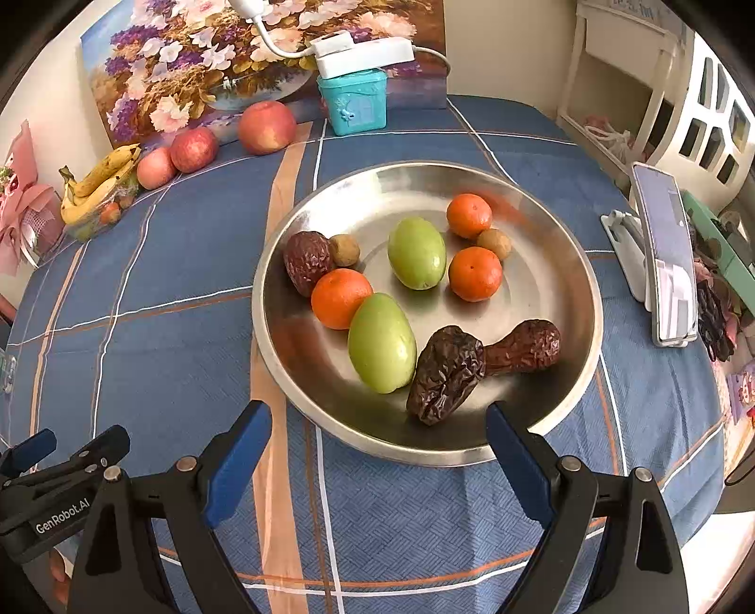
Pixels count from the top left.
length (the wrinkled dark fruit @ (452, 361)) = 2 inches
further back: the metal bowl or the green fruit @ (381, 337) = The metal bowl
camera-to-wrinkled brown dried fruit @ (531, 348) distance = 6 inches
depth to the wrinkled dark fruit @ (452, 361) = 6 inches
